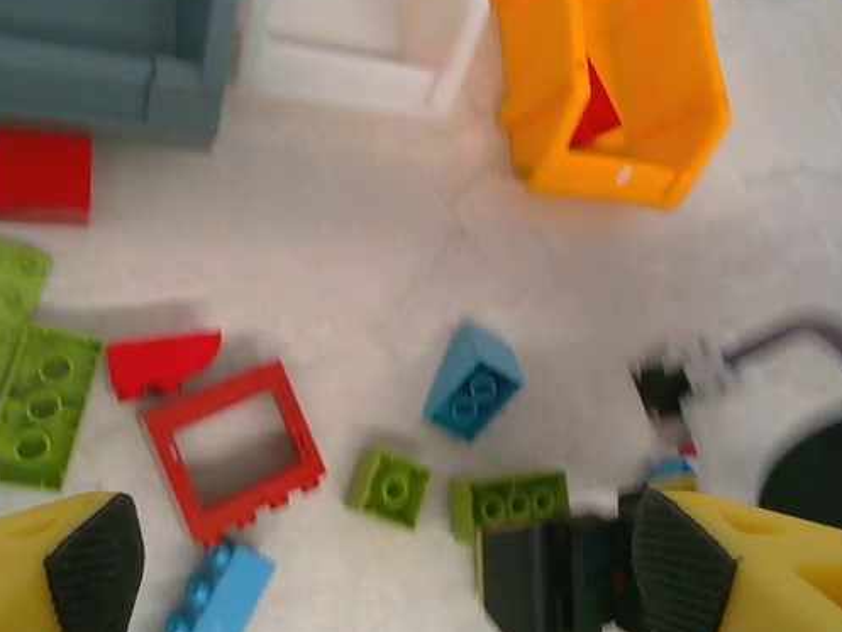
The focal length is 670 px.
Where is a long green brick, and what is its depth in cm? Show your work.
Position in the image: (33, 439)
Edges: (18, 484), (63, 333)
Apparent span = sqrt((63 - 18)^2 + (484 - 333)^2) = 158 px
Physical span ≈ 6.2 cm
Distance from the camera = focal length * physical span / apparent span = 670 * 6.2 / 158 = 26.3 cm
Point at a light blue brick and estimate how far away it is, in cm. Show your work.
Position in the image: (481, 376)
Edges: (446, 431), (500, 339)
Apparent span = sqrt((500 - 446)^2 + (431 - 339)^2) = 107 px
Physical span ≈ 5.8 cm
Distance from the camera = focal length * physical span / apparent span = 670 * 5.8 / 107 = 36.3 cm
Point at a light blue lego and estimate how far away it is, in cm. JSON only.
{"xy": [226, 592], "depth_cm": 27.1}
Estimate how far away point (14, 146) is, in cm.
27.5
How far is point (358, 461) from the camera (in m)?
0.340
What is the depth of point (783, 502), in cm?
16.9
